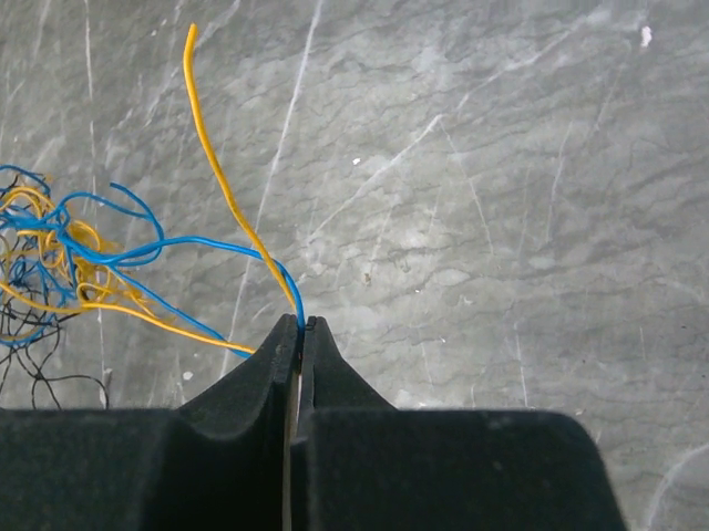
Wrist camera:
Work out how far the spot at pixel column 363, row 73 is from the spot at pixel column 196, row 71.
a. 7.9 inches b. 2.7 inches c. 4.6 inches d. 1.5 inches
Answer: c
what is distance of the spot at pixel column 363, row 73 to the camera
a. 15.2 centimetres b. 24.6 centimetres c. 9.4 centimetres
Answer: b
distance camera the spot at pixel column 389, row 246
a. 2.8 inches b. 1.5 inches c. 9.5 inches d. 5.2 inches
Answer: c
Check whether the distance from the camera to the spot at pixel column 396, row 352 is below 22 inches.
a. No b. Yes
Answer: b
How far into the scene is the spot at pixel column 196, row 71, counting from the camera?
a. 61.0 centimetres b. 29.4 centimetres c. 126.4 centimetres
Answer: b
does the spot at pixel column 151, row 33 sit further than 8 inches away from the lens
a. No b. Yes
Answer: b
